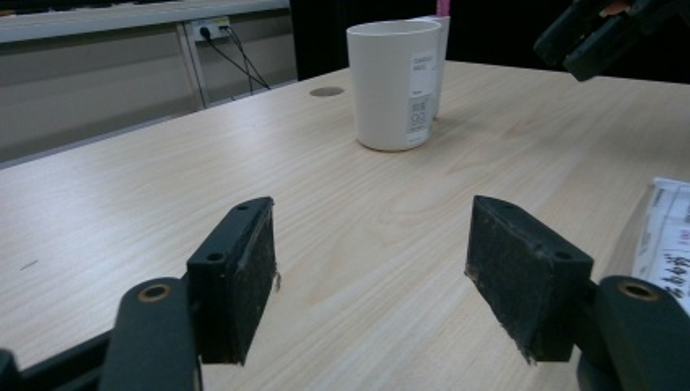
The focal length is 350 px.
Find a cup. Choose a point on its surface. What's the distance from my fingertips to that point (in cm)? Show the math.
Where the fingertips would meet: pixel (375, 219), depth ≈ 11.4 cm
Cup: pixel (394, 44), depth ≈ 25.7 cm
Forward = object depth - fingertip depth = 25.7 - 11.4 = 14.3 cm
Right of the fingertips ≈ 2.6 cm
Down from the fingertips ≈ -11.7 cm
Total distance = √(forward² + right² + down²) = √(14.3² + 2.6² + (-11.7)²) = 18.7 cm
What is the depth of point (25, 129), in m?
1.158
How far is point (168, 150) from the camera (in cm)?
34.4
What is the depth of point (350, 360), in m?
0.143
